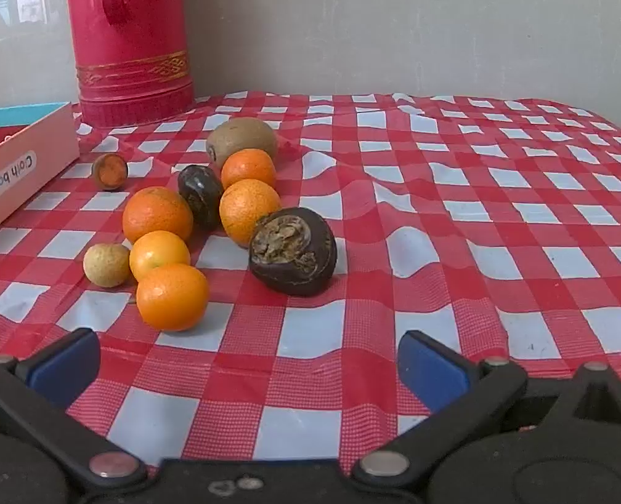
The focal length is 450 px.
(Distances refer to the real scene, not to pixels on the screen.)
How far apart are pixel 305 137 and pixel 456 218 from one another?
0.191m

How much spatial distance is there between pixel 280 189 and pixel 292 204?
0.093ft

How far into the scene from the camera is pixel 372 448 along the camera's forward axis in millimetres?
153

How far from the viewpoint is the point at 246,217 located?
251 millimetres

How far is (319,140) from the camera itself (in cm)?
42.5

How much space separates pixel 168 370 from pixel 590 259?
25.4 centimetres

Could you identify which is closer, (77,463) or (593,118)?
(77,463)

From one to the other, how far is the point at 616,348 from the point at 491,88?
51.1cm

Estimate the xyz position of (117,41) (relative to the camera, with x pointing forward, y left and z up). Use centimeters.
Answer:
(43.8, 20.9, 23.4)

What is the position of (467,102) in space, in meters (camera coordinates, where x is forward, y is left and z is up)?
(0.563, -0.213, 0.194)

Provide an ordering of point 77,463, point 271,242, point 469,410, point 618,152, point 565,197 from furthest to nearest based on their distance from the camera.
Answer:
point 618,152 → point 565,197 → point 271,242 → point 469,410 → point 77,463

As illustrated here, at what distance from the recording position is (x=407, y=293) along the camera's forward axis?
0.234m

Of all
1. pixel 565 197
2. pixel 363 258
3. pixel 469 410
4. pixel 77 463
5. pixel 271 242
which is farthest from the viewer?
pixel 565 197

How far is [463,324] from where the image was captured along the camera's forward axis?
205mm

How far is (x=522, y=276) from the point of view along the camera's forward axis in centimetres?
24.3

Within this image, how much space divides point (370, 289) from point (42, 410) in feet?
0.596

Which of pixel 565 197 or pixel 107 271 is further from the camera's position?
pixel 565 197

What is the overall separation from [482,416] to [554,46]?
2.211 ft

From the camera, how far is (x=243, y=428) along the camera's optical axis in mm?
162

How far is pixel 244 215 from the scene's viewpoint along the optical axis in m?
0.251

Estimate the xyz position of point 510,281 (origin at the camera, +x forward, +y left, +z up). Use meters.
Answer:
(0.239, -0.112, -0.017)

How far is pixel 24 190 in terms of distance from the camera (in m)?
0.318

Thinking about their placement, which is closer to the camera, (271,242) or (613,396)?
(613,396)
